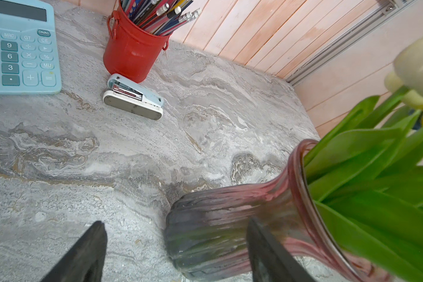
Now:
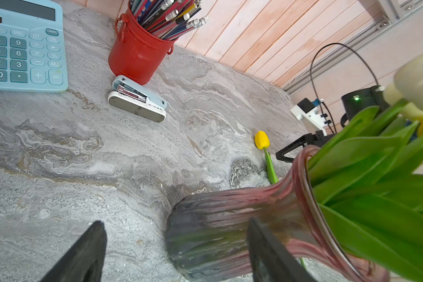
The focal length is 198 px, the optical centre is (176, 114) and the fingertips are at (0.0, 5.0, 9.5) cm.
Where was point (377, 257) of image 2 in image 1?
[375, 257]
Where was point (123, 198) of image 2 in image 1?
[121, 198]
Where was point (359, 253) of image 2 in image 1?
[357, 253]
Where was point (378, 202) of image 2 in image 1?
[378, 198]
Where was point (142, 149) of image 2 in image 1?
[140, 148]
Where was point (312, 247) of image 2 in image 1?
[309, 246]
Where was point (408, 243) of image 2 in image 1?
[410, 243]
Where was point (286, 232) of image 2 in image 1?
[284, 231]
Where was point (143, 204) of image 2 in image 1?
[142, 203]
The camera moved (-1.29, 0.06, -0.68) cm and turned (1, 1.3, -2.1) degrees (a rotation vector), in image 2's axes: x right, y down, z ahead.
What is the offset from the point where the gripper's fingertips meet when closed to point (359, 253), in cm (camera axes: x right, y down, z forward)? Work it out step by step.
Same point in image 1: (357, 253)
Lens distortion: small
With the camera's turn undone = (357, 253) rotated by (-1, -1.3, 2.1) degrees = (346, 262)
Parallax in x = 346 − 359 = -13 px
Pixels from centre = 346 − 176 = 170 px
Depth = (focal length × move right − pixels from centre × move ahead) / parallax = (198 × (-1.29) − 170 × (-0.68)) / (-13) = (-255.42 − (-115.6)) / (-13) = -139.82 / (-13) = 10.8 cm
Right of the camera ≈ 10.0 cm
Down from the camera ≈ 7.1 cm
Offset = (right, down, depth) − fingertips = (10.0, 7.1, 10.8) − (0.0, 5.0, 9.5) = (10.0, 2.1, 1.3) cm
Between the fingers? no
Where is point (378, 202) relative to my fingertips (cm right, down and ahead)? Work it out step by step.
Same point in image 1: (378, 198)
Lens distortion: small
With the camera's turn undone = (378, 198) rotated by (-1, -1.3, 2.1) degrees = (367, 207)
Parallax in x = 367 − 378 = -11 px
Pixels from centre = 367 − 176 = 191 px
Depth = (focal length × move right − pixels from centre × move ahead) / parallax = (198 × (-1.29) − 191 × (-0.68)) / (-11) = (-255.42 − (-129.88)) / (-11) = -125.54 / (-11) = 11.4 cm
Right of the camera ≈ 11.7 cm
Down from the camera ≈ 4.7 cm
Offset = (right, down, depth) − fingertips = (11.7, 4.7, 11.4) − (0.0, 5.0, 9.5) = (11.7, -0.3, 1.9) cm
Between the fingers? no
